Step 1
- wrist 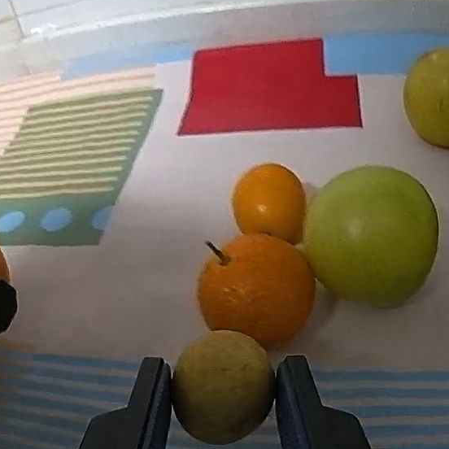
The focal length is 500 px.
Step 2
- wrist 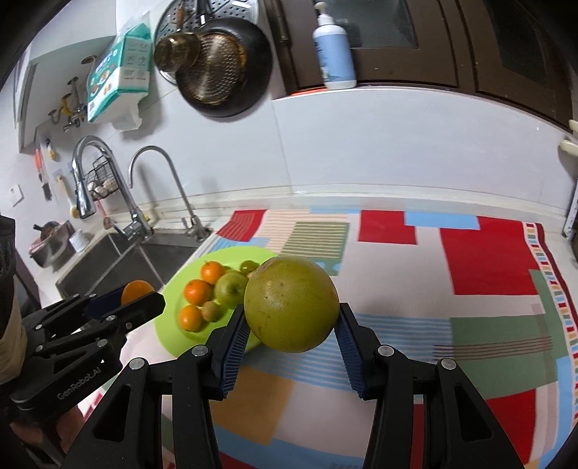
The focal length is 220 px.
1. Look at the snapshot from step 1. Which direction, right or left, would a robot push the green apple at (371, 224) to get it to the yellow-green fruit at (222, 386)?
left
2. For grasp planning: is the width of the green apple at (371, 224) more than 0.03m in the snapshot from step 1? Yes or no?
yes
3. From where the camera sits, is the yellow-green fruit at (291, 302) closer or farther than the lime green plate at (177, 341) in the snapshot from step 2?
closer
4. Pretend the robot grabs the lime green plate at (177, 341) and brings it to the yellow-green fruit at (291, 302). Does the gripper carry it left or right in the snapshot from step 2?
right
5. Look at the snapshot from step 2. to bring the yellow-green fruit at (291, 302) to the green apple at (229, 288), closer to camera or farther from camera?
farther
